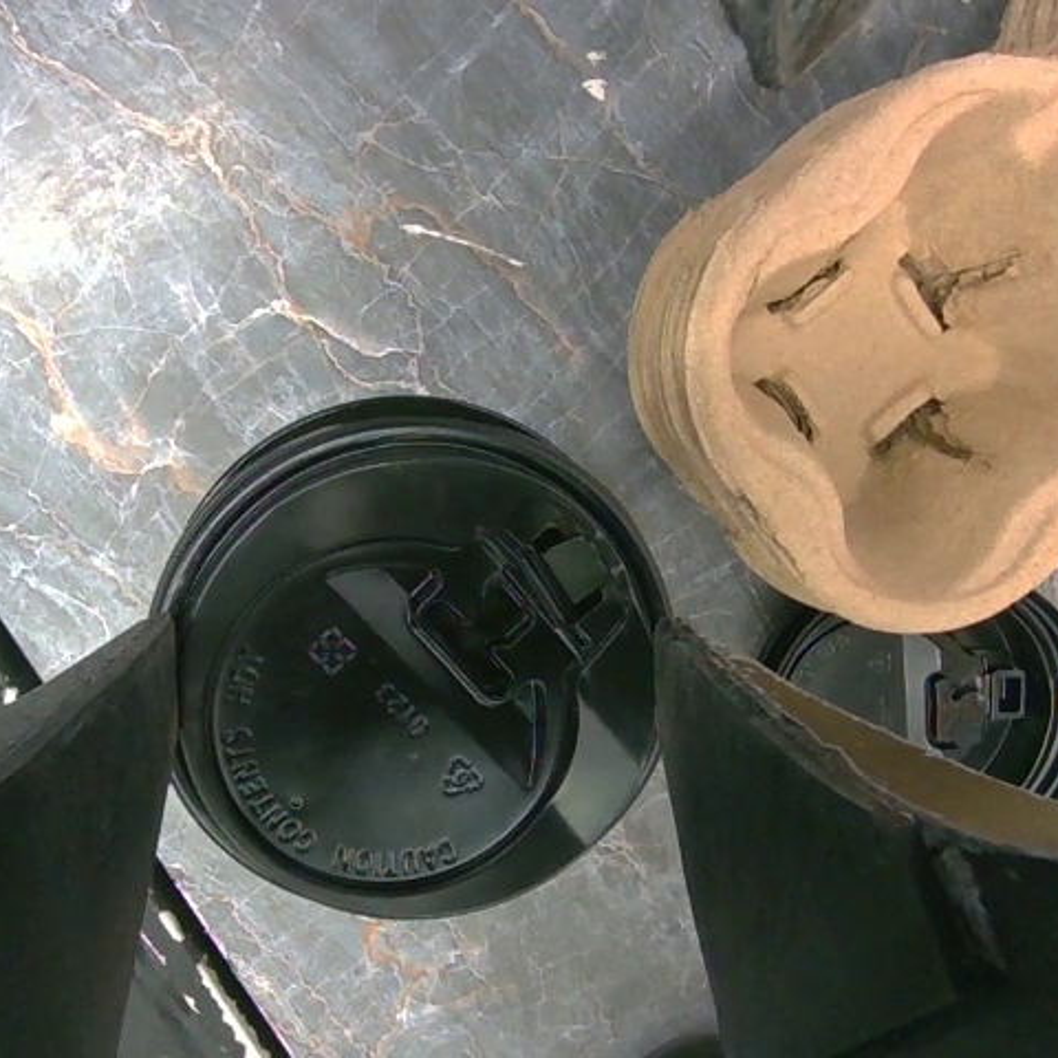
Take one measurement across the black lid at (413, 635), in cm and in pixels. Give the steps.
Real size ~ 8.7 cm
Edges: (384, 400), (448, 914)
Size in the image = sqrt((448 - 384)**2 + (914 - 400)**2) = 518 px
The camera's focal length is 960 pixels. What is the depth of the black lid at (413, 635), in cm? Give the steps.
Depth = focal length * real size / size in the image = 960 * 8.7 / 518 = 16.1 cm
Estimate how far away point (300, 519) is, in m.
0.15
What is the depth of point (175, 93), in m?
0.24
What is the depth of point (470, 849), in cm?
15.8
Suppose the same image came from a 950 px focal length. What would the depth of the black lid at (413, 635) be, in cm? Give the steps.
Depth = focal length * real size / size in the image = 950 * 8.7 / 518 = 16.0 cm
